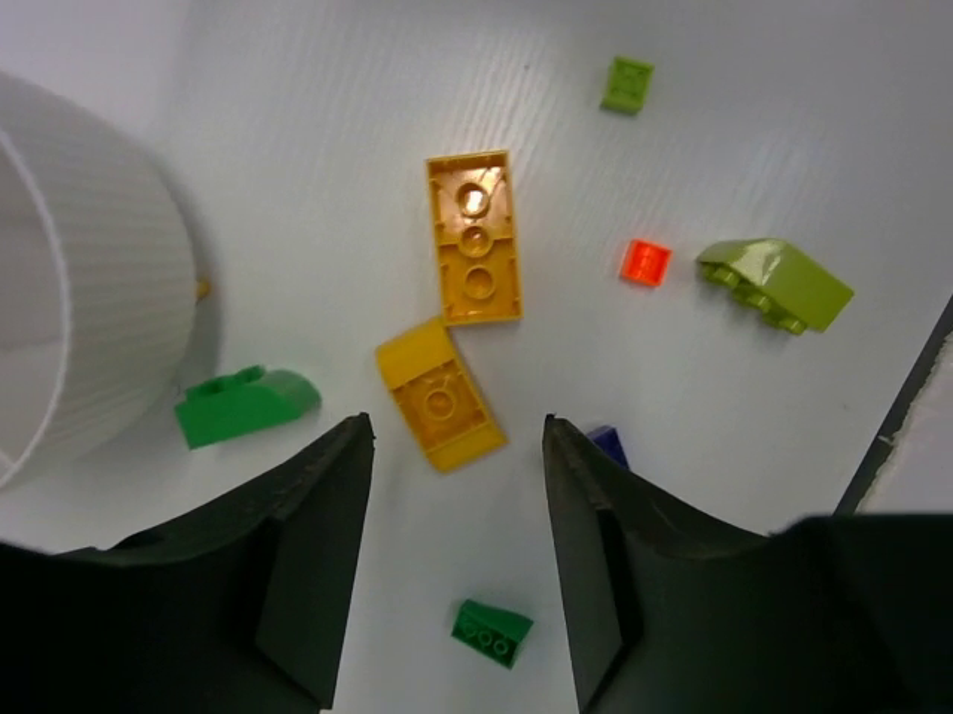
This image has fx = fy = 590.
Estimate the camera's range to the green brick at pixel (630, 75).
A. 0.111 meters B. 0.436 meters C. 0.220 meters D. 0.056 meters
C
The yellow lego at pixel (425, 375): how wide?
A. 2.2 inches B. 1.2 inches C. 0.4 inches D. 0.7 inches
B
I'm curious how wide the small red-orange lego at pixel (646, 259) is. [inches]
0.7 inches
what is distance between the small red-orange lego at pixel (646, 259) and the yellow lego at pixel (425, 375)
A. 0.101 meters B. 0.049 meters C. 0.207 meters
A
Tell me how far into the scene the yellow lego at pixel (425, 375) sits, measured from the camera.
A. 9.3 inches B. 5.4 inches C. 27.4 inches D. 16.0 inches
A
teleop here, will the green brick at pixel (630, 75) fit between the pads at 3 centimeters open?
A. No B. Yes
B
